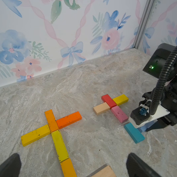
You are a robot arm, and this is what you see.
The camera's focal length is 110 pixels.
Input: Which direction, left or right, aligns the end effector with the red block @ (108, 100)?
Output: right
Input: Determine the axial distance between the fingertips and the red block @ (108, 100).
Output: 12.9 in
